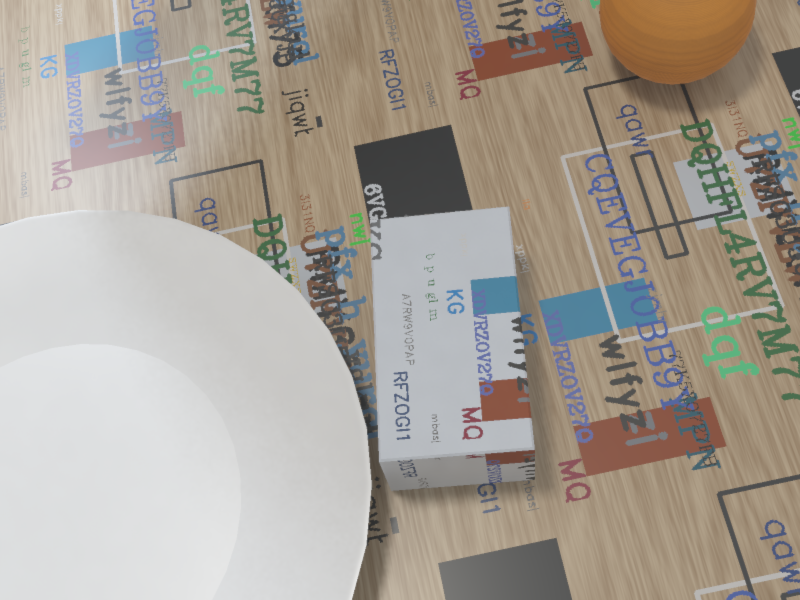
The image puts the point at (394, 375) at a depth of 410 mm.
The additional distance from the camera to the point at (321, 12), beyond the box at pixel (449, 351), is 130 mm.
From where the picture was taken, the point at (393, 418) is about 403 mm away.
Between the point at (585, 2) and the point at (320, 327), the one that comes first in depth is the point at (320, 327).
